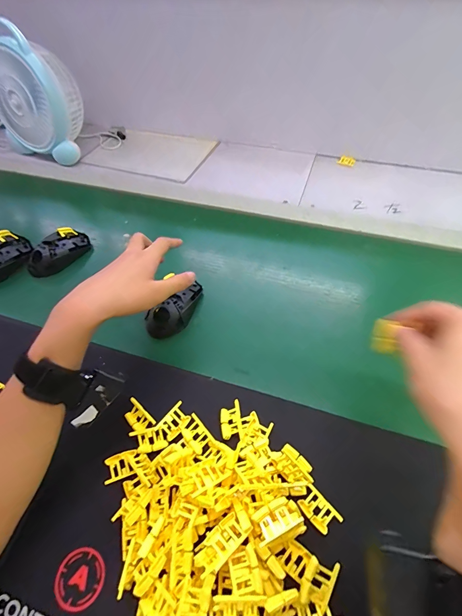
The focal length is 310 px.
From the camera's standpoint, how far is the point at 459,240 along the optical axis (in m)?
0.620

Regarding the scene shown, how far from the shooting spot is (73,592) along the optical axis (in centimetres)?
28.4

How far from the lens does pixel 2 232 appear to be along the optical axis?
1.836 feet

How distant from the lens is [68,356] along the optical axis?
0.970 feet

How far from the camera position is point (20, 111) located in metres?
0.731

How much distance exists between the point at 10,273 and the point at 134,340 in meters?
0.271

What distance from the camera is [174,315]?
0.456 meters

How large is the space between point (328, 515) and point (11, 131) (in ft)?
3.464

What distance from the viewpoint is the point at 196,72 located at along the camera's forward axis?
1.280m

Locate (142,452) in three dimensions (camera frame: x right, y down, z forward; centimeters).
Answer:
(-10.3, 16.7, 34.9)

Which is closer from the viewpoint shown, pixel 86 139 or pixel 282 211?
pixel 282 211

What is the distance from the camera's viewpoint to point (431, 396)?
234 mm

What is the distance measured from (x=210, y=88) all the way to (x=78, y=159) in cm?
87.5

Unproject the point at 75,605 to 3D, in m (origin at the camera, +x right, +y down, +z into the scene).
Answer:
(-0.147, 0.282, 0.279)

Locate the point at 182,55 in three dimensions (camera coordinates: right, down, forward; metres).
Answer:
(-0.178, -0.919, 1.160)

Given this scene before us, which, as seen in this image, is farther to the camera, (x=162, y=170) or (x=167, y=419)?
(x=162, y=170)

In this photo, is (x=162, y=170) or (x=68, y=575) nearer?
(x=68, y=575)

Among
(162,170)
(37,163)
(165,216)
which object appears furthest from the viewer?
(162,170)

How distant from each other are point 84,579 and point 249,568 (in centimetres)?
16.5

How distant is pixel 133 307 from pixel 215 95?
145.4cm

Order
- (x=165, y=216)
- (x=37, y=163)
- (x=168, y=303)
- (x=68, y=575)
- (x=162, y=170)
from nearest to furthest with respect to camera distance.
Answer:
(x=68, y=575)
(x=168, y=303)
(x=165, y=216)
(x=37, y=163)
(x=162, y=170)

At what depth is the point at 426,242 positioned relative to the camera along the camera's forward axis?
61.6 cm

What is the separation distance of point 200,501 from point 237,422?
0.097 metres
